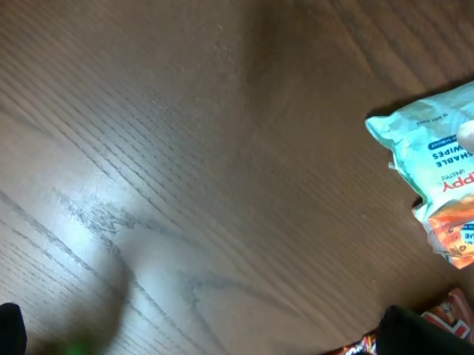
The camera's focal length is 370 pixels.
Along where the gripper points, the separation between its tips and the wipes pack @ 468,134 is 16.5 cm.
To center the wipes pack @ 468,134 on the tool axis, the gripper moves 17.8 cm right and 0.1 cm up.
Seen from the wrist camera, the teal pack @ 446,172 is offset from the fingertips by 16.3 cm right.
Depth-wise, along the approach, the teal pack @ 446,172 lies in front of the fingers by 15.5 cm.
